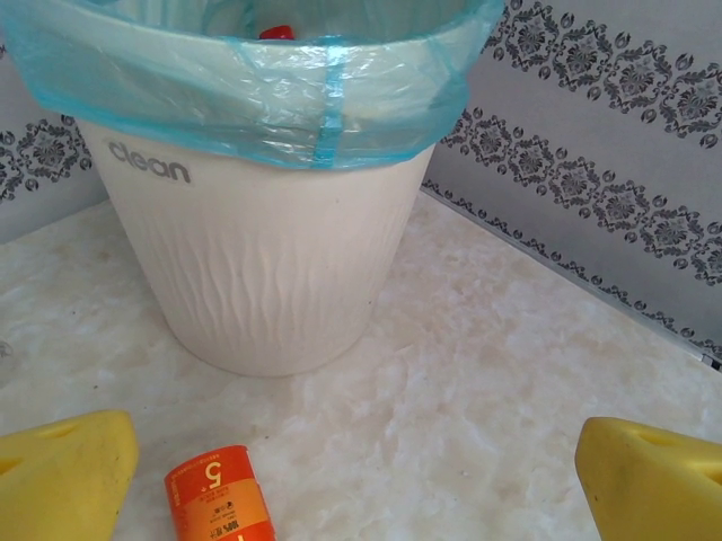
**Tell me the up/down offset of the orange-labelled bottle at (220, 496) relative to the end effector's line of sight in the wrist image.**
174 millimetres down

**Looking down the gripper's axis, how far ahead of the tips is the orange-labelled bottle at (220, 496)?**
Approx. 117 millimetres

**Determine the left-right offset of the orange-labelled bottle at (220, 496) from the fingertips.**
85 millimetres to the left

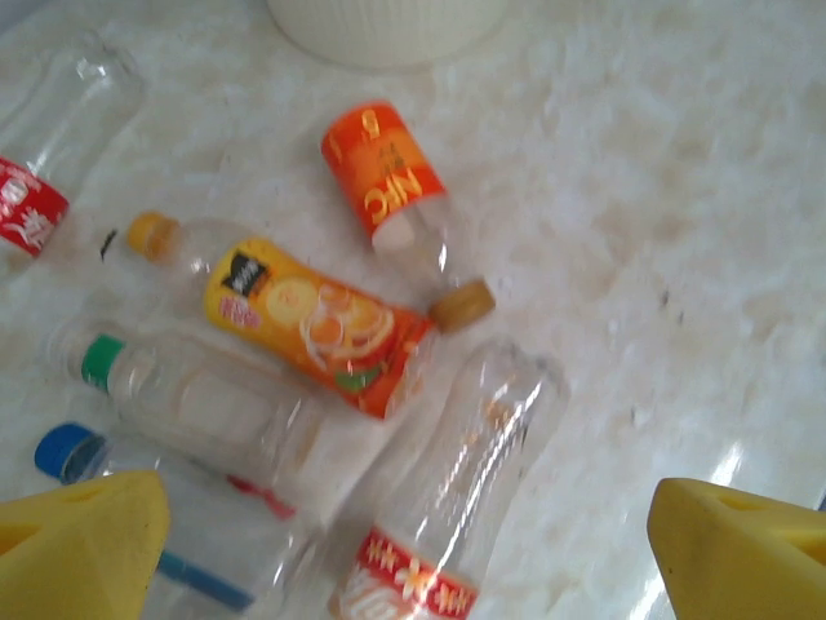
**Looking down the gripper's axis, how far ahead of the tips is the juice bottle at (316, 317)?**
Approx. 174 millimetres

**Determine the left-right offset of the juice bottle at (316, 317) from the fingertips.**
49 millimetres to the left

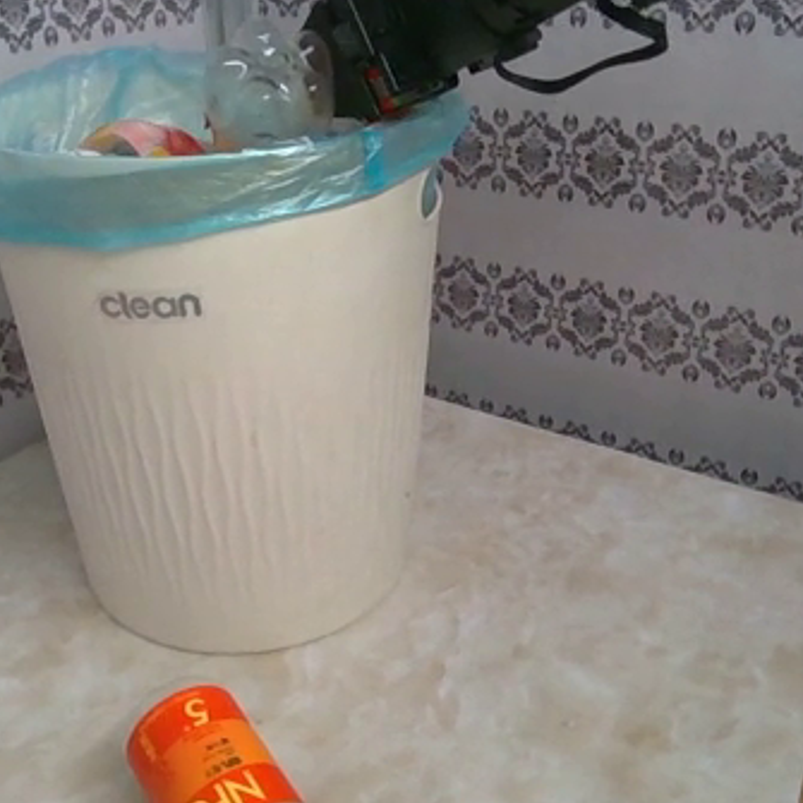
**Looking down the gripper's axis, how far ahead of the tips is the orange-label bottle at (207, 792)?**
Approx. 221 millimetres

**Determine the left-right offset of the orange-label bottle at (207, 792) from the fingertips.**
55 millimetres to the left

